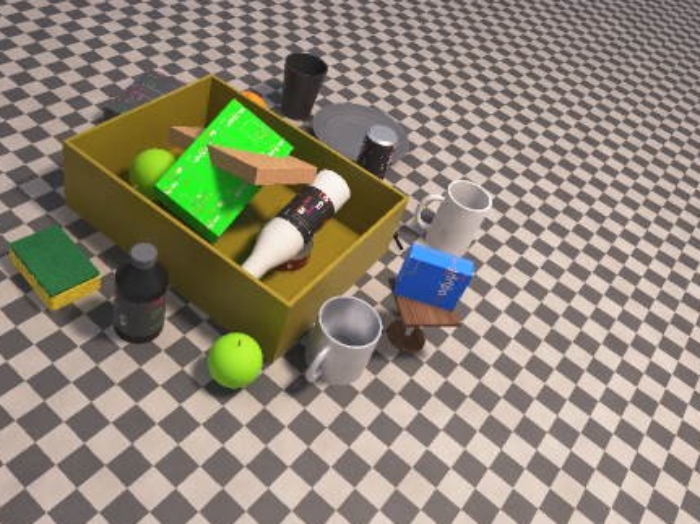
* **the bottle at (140, 296) camera distance:** 31 inches
* **real distance the box at (210, 184) to the cup at (299, 85):** 14 inches
* **proximity winner the cup at (299, 85) vs the box at (210, 184):** the box
* **depth at the mug at (348, 330):** 37 inches
